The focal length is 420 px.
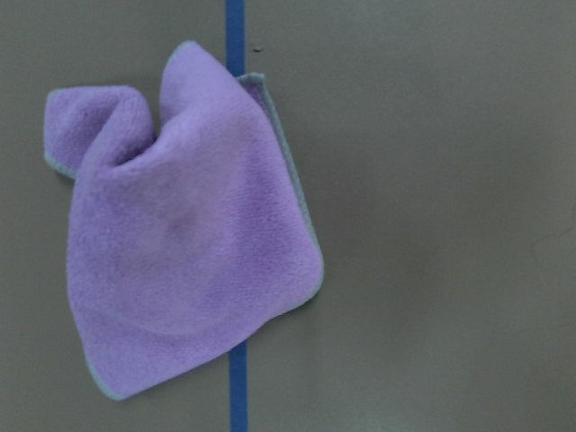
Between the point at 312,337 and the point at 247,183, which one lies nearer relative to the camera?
the point at 247,183

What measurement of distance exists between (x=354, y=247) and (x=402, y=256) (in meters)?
0.03

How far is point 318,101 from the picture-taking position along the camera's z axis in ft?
0.71

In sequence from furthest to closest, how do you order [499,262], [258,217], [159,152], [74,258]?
[499,262] > [258,217] > [74,258] > [159,152]

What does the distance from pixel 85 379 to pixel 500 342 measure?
0.23m

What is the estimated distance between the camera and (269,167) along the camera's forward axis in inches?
7.37

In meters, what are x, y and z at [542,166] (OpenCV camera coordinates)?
(0.128, -0.025, 0.210)

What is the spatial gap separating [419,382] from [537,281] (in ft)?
0.27

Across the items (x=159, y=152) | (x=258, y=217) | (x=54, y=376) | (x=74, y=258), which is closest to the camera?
(x=159, y=152)

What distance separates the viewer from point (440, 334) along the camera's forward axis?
222 mm

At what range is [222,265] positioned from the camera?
191 millimetres

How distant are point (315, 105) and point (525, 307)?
152mm

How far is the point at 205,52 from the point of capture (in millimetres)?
200

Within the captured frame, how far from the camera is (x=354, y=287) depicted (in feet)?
0.73

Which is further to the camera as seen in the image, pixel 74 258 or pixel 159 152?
pixel 74 258

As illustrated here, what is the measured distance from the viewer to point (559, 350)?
21.8 centimetres

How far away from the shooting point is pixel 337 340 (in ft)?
0.74

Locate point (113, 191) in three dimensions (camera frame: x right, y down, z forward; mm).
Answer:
(-63, -8, 149)

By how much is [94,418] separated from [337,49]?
24.8 cm

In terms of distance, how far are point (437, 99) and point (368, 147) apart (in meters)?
0.04

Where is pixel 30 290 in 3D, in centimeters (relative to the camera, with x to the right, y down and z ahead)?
(-14.9, 4.4, 24.0)

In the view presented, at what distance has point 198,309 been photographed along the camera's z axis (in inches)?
7.69
